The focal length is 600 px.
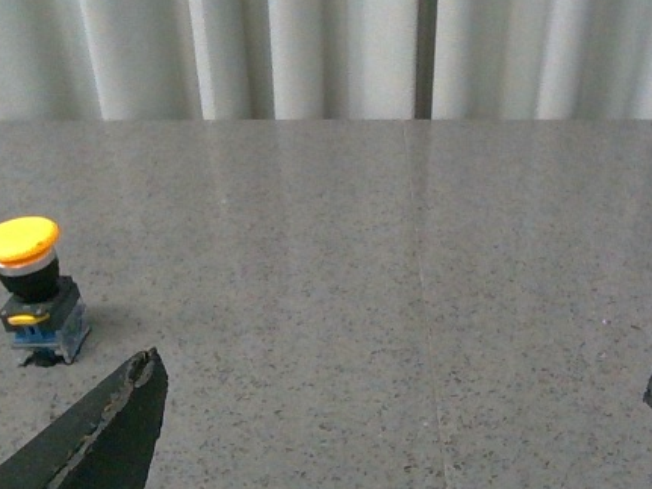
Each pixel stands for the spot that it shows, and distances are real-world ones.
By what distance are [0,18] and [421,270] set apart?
54.9 centimetres

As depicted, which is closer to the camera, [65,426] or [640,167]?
[65,426]

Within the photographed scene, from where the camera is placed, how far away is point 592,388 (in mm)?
319

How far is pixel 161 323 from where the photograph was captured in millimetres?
371

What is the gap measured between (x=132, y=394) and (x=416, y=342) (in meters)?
0.280

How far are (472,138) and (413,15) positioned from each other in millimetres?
146

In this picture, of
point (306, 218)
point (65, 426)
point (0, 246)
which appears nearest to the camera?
point (65, 426)

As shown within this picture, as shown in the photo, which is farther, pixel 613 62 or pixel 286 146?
pixel 613 62

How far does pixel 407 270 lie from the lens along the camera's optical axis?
416 mm

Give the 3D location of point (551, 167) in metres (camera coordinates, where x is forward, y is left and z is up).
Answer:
(0.556, -0.211, 0.072)

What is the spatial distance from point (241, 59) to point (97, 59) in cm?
15.6

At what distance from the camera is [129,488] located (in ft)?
0.289

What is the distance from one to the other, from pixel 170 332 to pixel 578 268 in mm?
276

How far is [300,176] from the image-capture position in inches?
21.58

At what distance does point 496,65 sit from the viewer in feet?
2.224

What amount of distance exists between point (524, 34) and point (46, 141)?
1.727 ft

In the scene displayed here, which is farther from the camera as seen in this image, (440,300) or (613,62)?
(613,62)

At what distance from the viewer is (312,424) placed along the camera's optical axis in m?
0.302

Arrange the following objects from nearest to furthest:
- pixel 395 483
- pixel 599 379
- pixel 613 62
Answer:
pixel 395 483, pixel 599 379, pixel 613 62

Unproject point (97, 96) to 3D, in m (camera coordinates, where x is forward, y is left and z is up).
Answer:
(0.701, 0.265, 0.173)

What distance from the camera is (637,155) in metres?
0.580

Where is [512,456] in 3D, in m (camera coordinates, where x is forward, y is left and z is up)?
(0.283, -0.088, -0.100)

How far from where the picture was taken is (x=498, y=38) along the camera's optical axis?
0.662 metres
